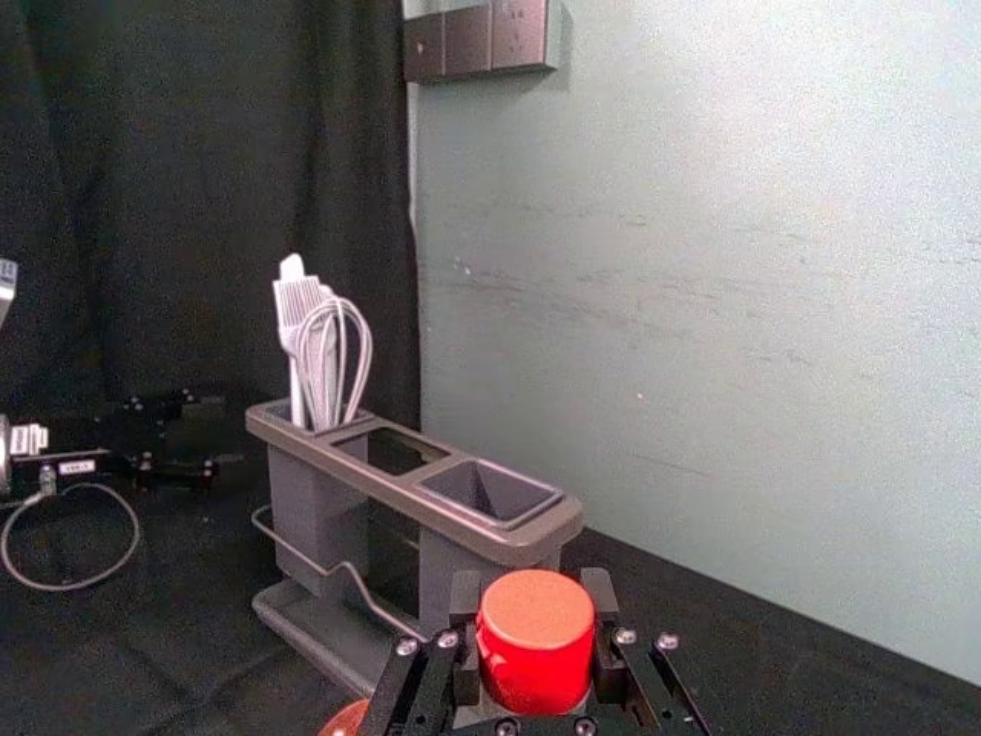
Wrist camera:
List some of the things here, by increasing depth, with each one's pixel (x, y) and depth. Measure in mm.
- gray utensil holder: [328, 489]; 384 mm
- gray wall socket: [495, 36]; 819 mm
- black curtain: [161, 160]; 820 mm

